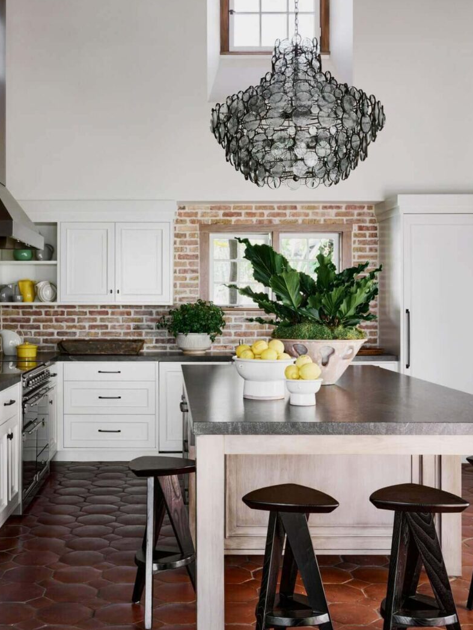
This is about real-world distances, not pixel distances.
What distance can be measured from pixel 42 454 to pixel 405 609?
12.0ft

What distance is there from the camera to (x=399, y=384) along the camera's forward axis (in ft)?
13.6

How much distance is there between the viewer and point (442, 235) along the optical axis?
675 cm

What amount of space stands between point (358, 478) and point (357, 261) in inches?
148

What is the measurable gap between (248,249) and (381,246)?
3610 mm

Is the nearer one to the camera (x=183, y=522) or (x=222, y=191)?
(x=183, y=522)

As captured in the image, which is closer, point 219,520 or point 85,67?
point 219,520

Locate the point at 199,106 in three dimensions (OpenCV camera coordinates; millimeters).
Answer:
(-342, -1910, 7104)

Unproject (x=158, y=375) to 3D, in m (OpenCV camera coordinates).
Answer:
(-0.67, 0.52, 6.82)

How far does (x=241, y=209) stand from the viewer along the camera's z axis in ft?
24.5

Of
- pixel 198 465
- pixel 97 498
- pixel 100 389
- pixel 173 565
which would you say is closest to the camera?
pixel 198 465

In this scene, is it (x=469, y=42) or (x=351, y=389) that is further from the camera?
(x=469, y=42)

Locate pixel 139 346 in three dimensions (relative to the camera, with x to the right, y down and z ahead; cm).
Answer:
(-87, 28, 710)

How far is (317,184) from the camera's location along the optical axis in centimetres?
474

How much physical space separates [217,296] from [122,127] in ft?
6.01

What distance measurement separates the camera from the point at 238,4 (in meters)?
7.55

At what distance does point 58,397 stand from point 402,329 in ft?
9.91

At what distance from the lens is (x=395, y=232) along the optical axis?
6.89 meters

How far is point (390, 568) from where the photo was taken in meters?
2.91

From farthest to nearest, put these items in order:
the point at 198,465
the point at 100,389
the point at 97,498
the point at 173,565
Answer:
the point at 100,389 > the point at 97,498 > the point at 173,565 > the point at 198,465

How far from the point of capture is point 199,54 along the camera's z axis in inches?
277

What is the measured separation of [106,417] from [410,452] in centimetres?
428

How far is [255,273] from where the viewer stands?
4193 millimetres
